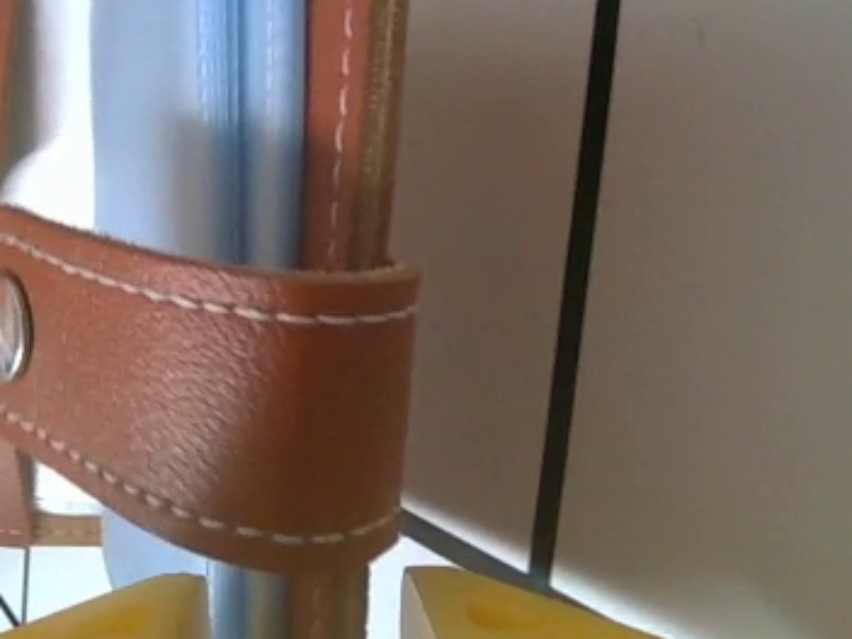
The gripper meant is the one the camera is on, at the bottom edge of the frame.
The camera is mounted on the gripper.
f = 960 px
Distance from the claw tips to the card holder near (190, 377) is estimated at 3.0 cm.
